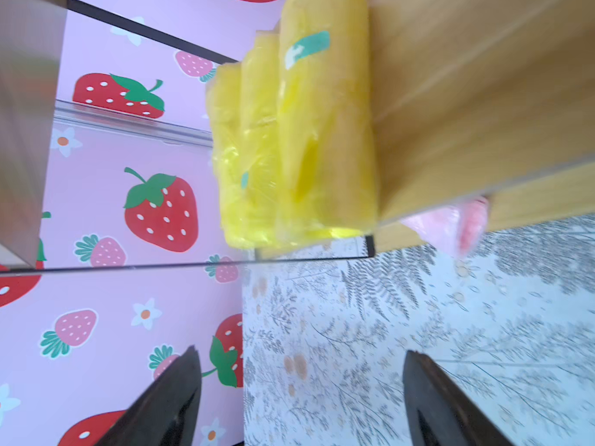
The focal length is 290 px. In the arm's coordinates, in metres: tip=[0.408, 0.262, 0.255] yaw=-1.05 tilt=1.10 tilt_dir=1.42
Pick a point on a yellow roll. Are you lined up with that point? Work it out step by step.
Yellow roll: at (325, 136)
Spot straight below the gripper: (562, 303)
Offset right in the image ≈ -0.023 m
Offset up in the image ≈ 0.088 m
Image right, in the arm's axes = (cos(yaw), sin(yaw)) = (cos(-1.05), sin(-1.05)) = (0.498, -0.867)
Image up, in the arm's axes = (-sin(yaw), cos(yaw)) = (0.867, 0.498)
Move = offset right * image right + offset up * image up = -0.023 * (0.498, -0.867) + 0.088 * (0.867, 0.498) = (0.065, 0.064) m
New position = tip + move = (0.408, 0.262) + (0.065, 0.064) = (0.473, 0.326) m
Length of the move = sqrt(0.065^2 + 0.064^2) = 0.091 m
Lined up (within 0.02 m)? 0.091 >= 0.02, so no
